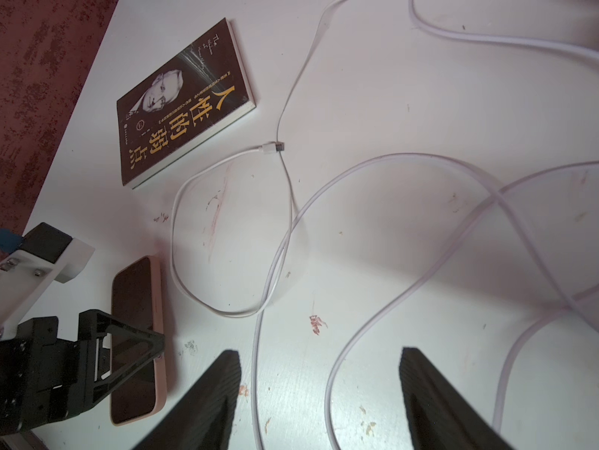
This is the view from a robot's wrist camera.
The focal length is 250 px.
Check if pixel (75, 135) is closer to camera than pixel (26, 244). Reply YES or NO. NO
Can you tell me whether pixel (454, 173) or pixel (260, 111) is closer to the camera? pixel (454, 173)
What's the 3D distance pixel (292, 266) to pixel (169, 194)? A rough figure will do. 20 cm
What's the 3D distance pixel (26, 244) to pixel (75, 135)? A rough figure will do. 33 cm
